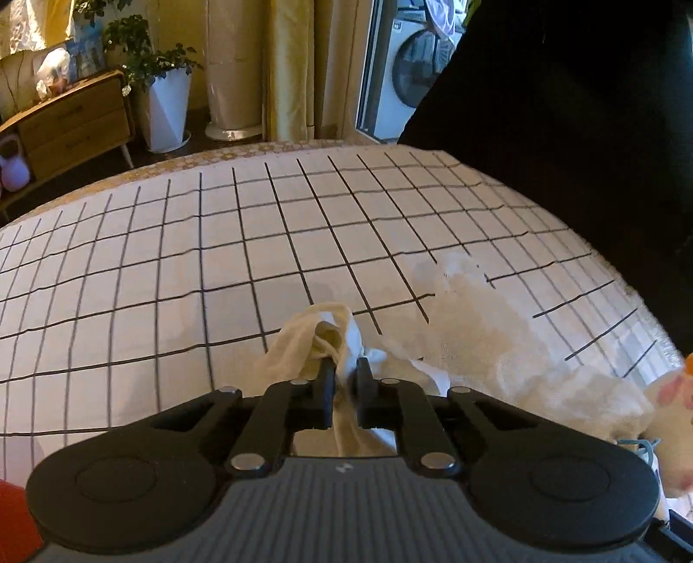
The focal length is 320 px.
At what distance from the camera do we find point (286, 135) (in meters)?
1.297

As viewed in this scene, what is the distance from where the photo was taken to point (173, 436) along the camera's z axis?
0.062 m

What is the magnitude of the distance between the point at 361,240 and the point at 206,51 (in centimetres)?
140.5

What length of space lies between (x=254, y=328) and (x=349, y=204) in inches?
6.30

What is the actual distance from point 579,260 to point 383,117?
55.02 inches

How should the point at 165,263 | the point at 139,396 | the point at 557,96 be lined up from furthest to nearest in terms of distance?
1. the point at 557,96
2. the point at 165,263
3. the point at 139,396

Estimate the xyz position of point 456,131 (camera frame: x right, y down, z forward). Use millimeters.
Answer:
(190, -263, 476)

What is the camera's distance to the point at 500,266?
274 millimetres

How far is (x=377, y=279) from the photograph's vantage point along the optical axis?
24.9cm

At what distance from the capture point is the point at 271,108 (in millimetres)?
1194

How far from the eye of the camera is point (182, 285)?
226 millimetres

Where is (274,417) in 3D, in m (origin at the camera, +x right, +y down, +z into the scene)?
(-0.017, 0.032, 0.074)

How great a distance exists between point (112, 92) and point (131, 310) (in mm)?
1306

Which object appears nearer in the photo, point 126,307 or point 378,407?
point 378,407

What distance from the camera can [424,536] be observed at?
40mm

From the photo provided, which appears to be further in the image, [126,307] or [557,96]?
[557,96]

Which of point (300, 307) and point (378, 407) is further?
point (300, 307)

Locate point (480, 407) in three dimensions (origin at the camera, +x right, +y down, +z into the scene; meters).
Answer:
(0.038, 0.033, 0.081)

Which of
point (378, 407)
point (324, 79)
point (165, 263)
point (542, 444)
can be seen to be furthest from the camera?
point (324, 79)

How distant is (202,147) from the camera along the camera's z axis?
132.1cm

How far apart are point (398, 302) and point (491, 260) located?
0.366ft

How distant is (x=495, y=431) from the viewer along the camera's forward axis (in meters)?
0.064

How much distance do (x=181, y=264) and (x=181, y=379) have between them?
10.1 centimetres
